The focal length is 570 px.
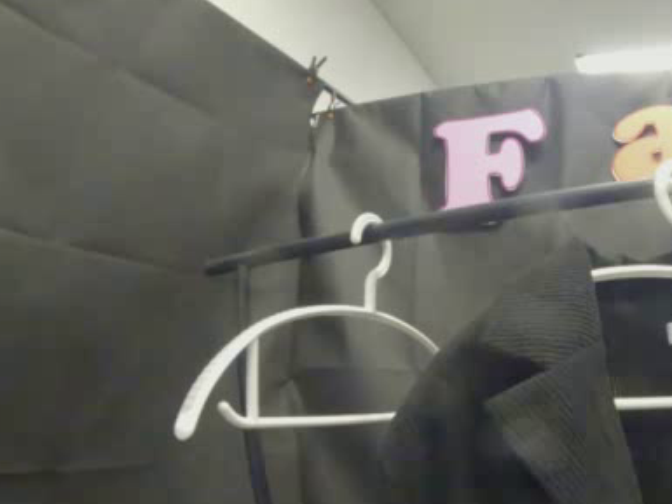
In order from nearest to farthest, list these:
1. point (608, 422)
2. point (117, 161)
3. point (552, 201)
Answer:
point (608, 422), point (552, 201), point (117, 161)

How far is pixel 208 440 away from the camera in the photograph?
41.26 inches

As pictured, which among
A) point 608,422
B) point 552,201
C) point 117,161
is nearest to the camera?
point 608,422

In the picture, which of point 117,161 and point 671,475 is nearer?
point 671,475

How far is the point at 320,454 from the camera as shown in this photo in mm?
1230

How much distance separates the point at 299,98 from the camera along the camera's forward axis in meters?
1.55

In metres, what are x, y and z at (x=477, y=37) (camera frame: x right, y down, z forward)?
(0.639, -1.279, 2.683)

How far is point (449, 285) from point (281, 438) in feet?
1.82

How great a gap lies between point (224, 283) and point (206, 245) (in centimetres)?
9.6

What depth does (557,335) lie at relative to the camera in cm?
26.3

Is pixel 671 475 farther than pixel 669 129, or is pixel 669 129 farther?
pixel 669 129

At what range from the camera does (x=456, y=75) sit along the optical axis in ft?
9.81

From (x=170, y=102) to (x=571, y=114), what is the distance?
94.7 centimetres

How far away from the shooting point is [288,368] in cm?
122.3

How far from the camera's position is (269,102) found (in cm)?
144.6

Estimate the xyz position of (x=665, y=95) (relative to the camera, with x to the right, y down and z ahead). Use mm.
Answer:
(778, -469, 1164)

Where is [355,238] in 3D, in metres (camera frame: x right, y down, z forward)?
(0.017, -0.014, 0.500)

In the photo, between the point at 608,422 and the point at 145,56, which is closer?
the point at 608,422

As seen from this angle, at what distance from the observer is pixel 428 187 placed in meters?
1.33

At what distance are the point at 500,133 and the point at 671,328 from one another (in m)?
1.05

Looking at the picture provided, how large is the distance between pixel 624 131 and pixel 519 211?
0.95 m

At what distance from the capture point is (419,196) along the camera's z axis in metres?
1.33

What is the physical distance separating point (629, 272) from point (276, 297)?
3.368 feet
